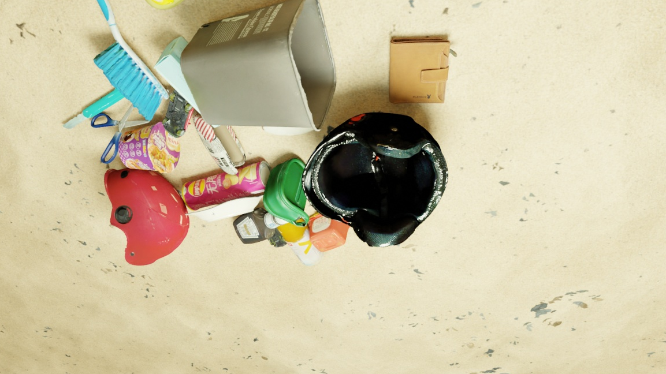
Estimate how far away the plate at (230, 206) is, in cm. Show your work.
Edges: (189, 215), (263, 197)
Actual size ≈ 17.6 cm
Size in pixels = √((263 − 189)² + (215 − 197)²) = 76 px
Focal length ≈ 530 px
Depth = focal length × actual size / size in pixels = 530 × 17.6 / 76 = 122.7 cm
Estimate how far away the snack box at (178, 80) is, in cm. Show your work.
Edges: (182, 36), (195, 109)
Actual size ≈ 14.6 cm
Size in pixels = √((195 − 182)² + (109 − 36)²) = 74 px
Depth = focal length × actual size / size in pixels = 530 × 14.6 / 74 = 104.6 cm
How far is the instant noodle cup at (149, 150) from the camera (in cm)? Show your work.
Edges: (118, 148), (180, 148)
Actual size ≈ 13.6 cm
Size in pixels = 180 − 118 = 62 px
Depth = focal length × actual size / size in pixels = 530 × 13.6 / 62 = 116.3 cm
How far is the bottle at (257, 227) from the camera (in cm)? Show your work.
Edges: (235, 231), (267, 213)
Actual size ≈ 8.8 cm
Size in pixels = √((267 − 235)² + (231 − 213)²) = 37 px
Depth = focal length × actual size / size in pixels = 530 × 8.8 / 37 = 126.1 cm
